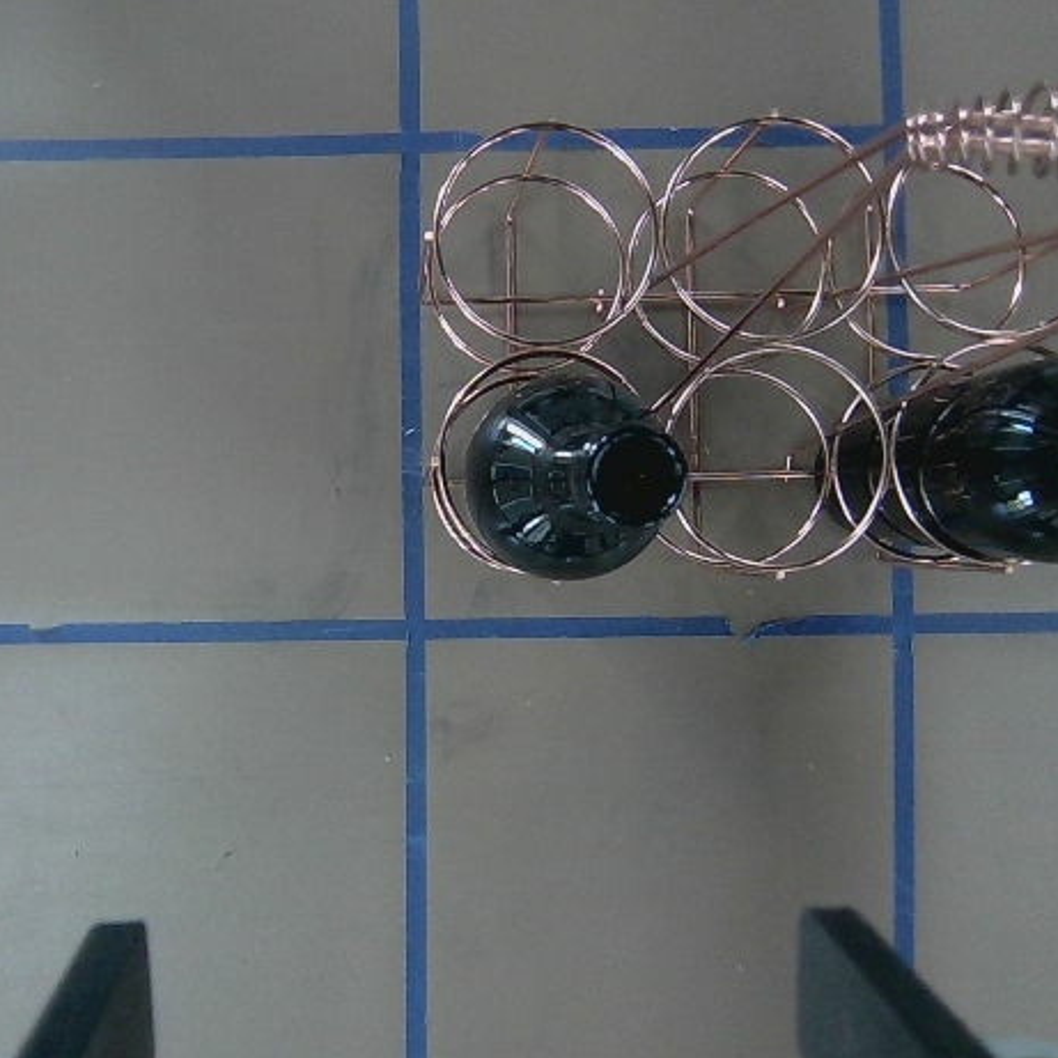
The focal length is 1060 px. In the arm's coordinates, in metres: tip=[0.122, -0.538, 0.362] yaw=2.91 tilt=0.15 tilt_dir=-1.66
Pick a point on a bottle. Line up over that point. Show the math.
Bottle: pixel (574, 471)
Spot straight below the gripper: (433, 705)
Offset right in the image ≈ 0.036 m
Offset up in the image ≈ 0.084 m
Image right, in the arm's axes = (cos(yaw), sin(yaw)) = (cos(2.91), sin(2.91)) = (-0.973, 0.230)
Image up, in the arm's axes = (-sin(yaw), cos(yaw)) = (-0.230, -0.973)
Move = offset right × image right + offset up × image up = 0.036 × (-0.973, 0.230) + 0.084 × (-0.230, -0.973) = (-0.054, -0.073) m
Target = tip + move = (0.122, -0.538) + (-0.054, -0.073) = (0.068, -0.611) m
Distance to move = √((-0.054)² + (-0.073)²) = 0.091 m
Lined up already (within 0.02 m)? 0.091 ≥ 0.02, so no
